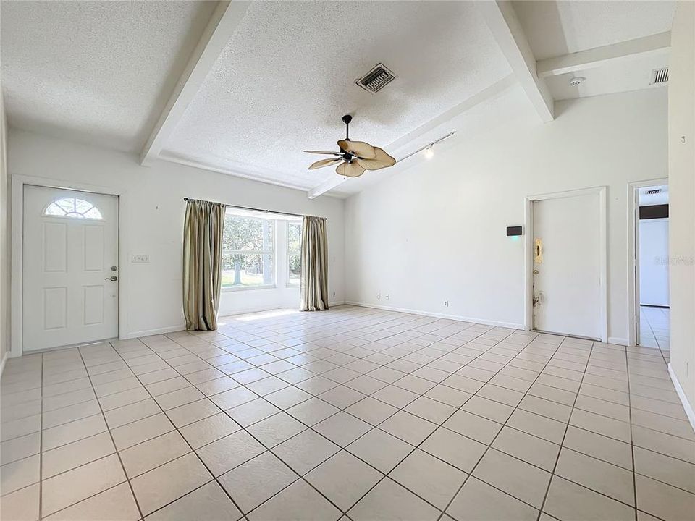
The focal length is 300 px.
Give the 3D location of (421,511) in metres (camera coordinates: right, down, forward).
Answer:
(0.34, 1.16, 1.40)

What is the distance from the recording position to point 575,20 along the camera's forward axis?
2917 millimetres

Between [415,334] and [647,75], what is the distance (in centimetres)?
437

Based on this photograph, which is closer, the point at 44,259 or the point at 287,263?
the point at 44,259

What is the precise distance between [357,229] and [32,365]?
595 cm

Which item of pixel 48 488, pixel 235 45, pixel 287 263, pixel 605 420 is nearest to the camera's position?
pixel 48 488

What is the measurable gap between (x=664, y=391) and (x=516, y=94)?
12.5 feet

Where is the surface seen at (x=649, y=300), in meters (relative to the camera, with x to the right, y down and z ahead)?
(7.60, 1.01, 7.61)

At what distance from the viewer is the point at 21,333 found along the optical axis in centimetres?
364

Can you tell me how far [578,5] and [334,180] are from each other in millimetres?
4229

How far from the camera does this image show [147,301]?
4.63 meters

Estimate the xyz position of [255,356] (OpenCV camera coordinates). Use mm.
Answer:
(-1108, 1162, 3676)

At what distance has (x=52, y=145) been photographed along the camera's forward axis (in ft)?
12.7

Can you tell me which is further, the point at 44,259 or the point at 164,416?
the point at 44,259

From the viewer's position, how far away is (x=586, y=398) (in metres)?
2.51

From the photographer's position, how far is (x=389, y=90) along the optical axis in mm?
3636

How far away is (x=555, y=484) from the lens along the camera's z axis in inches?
61.5

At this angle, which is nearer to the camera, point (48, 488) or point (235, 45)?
point (48, 488)

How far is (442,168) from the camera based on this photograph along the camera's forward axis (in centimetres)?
583

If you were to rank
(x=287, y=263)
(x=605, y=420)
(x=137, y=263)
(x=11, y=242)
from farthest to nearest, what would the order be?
(x=287, y=263) → (x=137, y=263) → (x=11, y=242) → (x=605, y=420)

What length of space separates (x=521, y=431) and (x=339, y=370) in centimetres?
170

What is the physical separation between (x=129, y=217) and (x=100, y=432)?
3355mm

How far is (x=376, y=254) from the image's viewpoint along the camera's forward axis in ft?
23.4
